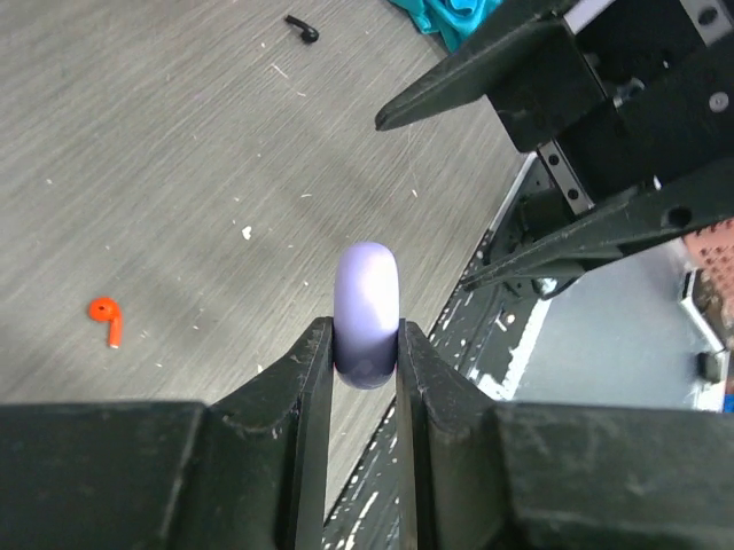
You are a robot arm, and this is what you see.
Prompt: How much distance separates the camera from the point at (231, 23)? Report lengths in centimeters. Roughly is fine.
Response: 37 cm

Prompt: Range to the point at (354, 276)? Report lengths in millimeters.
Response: 134 mm

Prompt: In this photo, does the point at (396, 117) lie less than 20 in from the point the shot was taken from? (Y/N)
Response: Y

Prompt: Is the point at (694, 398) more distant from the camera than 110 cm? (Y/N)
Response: N

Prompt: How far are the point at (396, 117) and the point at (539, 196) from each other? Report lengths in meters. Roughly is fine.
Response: 0.38 m

